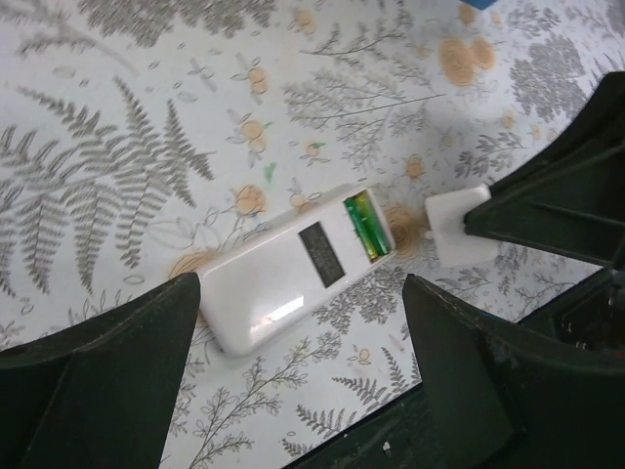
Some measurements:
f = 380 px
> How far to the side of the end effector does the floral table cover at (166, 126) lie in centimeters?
7.5 left
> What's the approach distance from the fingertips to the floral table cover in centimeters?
9.8
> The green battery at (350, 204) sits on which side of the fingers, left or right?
right
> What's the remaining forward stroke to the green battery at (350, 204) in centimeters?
9.1
